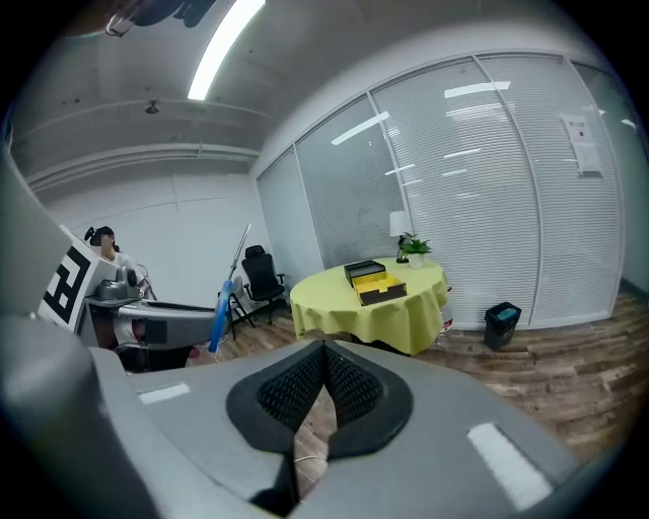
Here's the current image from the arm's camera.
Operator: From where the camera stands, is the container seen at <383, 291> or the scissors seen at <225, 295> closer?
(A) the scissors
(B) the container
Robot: A
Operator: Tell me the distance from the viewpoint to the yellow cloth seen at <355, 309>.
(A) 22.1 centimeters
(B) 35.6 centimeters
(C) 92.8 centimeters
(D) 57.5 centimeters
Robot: D
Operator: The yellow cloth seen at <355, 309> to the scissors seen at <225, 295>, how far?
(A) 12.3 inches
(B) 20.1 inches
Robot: B
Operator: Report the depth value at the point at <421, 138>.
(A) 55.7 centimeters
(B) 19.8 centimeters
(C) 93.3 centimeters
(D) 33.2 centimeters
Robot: C
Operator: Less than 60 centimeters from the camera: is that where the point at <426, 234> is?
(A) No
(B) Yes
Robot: A
